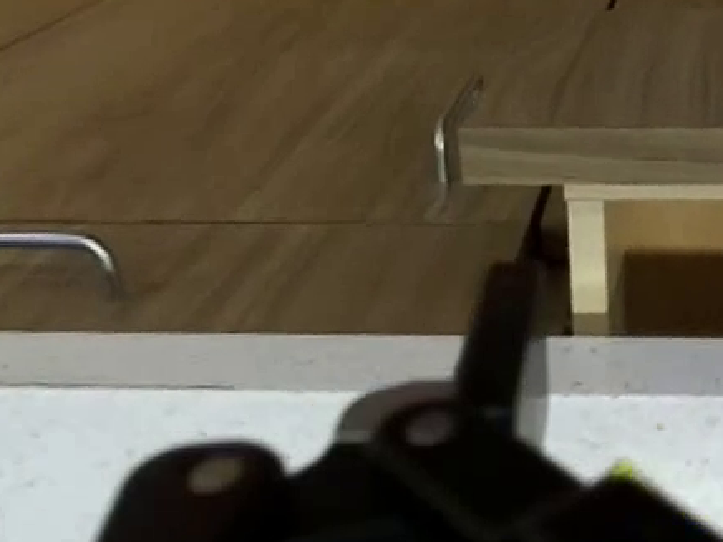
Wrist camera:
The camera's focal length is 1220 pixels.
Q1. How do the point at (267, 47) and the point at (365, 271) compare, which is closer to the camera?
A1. point at (365, 271)

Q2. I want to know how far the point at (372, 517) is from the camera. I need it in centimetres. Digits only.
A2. 11.7

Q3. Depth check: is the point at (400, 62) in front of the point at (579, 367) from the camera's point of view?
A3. No.

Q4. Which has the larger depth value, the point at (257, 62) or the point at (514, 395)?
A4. point at (257, 62)

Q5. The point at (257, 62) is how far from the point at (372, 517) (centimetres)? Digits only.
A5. 79.8

